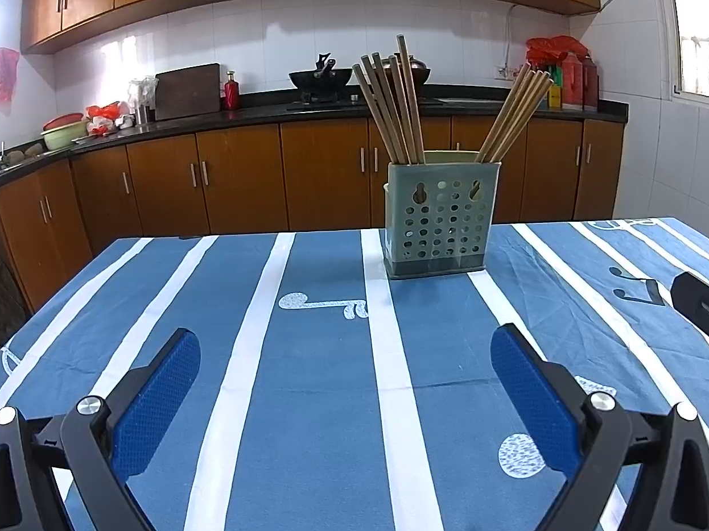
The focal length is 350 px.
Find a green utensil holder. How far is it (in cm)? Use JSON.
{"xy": [440, 204], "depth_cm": 39.3}
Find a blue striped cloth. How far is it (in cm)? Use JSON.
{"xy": [345, 437], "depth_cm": 22.2}
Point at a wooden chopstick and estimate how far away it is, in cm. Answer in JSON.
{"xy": [364, 86], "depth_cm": 30.7}
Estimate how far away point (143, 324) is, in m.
0.341
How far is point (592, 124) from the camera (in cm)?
152.1
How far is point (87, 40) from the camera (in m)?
1.622
